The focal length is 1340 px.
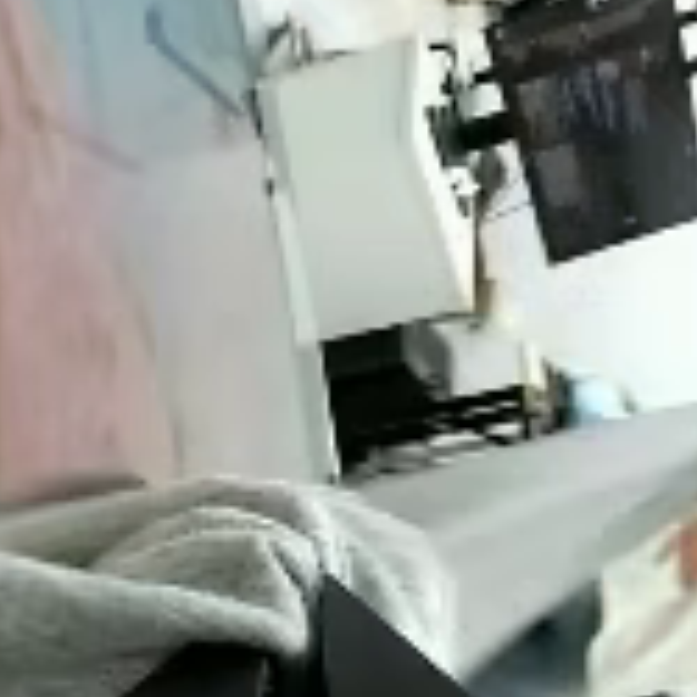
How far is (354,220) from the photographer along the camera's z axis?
8.478 feet

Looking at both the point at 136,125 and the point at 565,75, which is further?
the point at 565,75

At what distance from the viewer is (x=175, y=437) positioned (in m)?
0.920

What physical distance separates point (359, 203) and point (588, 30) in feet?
1.796

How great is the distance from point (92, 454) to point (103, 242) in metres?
0.149

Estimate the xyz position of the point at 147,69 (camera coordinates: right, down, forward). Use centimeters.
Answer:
(-14.8, -20.5, 99.3)

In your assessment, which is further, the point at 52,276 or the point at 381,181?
the point at 381,181

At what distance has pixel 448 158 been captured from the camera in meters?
2.790

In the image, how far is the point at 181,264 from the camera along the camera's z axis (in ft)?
3.229

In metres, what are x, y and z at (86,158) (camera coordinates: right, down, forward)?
(-0.169, -0.122, 0.864)

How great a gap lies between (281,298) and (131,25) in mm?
304

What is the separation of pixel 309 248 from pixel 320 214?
0.073 m

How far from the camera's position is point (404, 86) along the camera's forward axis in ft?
8.526

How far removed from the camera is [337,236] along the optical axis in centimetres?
260.6

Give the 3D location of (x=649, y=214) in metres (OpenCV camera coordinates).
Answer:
(0.627, -0.278, 2.843)

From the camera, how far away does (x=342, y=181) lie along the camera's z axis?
2552 millimetres

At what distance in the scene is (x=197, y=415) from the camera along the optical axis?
38.18 inches

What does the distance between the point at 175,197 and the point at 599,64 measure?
1817mm

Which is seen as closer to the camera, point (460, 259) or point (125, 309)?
point (125, 309)

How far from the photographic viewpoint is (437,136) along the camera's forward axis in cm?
275.6

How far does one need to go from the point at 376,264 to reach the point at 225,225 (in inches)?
60.60
